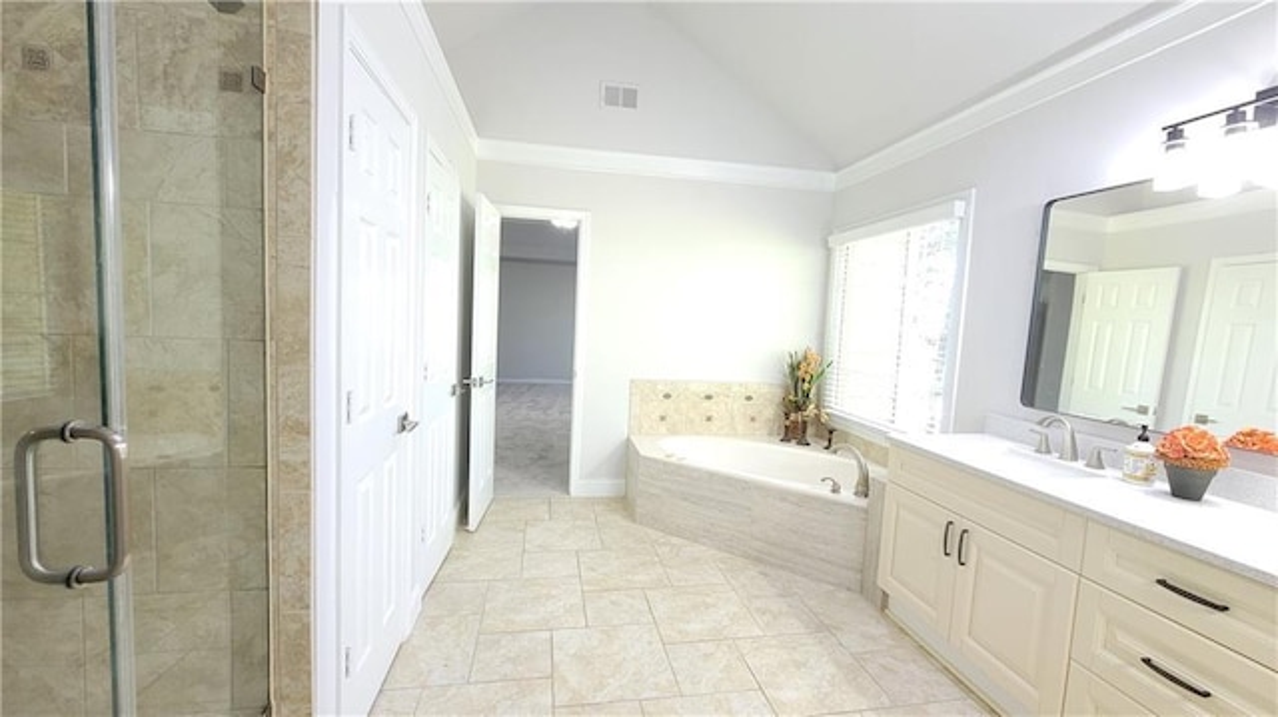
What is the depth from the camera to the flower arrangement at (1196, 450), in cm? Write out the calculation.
Edges: (1156, 443), (1229, 457)
Real size across the view ≈ 22.4 cm
Apparent size = √((1229 - 1156)² + (457 - 443)²) = 74 px
Focal length ≈ 490 px
Depth = focal length × real size / apparent size = 490 × 22.4 / 74 = 148.3 cm
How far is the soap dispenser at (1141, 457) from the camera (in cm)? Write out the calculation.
Edges: (1144, 424), (1137, 483)
Real size across the view ≈ 20.4 cm
Apparent size = √((1144 - 1137)² + (483 - 424)²) = 59 px
Depth = focal length × real size / apparent size = 490 × 20.4 / 59 = 169.4 cm
